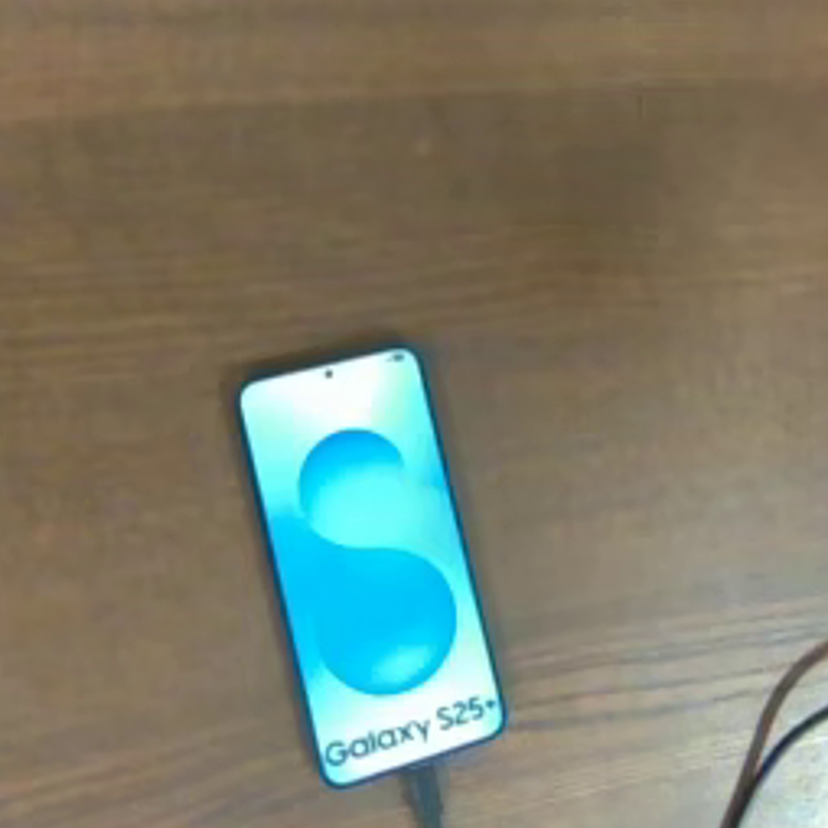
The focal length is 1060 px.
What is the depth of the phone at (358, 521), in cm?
40.6
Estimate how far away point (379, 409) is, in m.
0.418
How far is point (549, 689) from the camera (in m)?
0.429
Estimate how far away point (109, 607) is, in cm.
39.1
